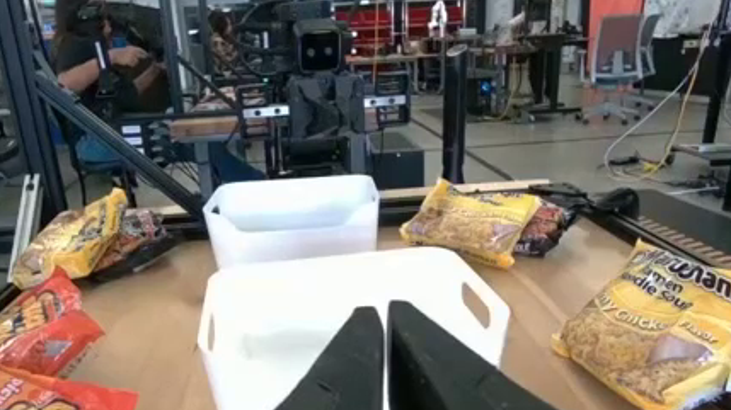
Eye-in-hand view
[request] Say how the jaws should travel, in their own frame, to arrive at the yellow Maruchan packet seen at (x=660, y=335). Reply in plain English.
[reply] Estimate: 21.6 cm right, 13.0 cm down and 22.2 cm forward.
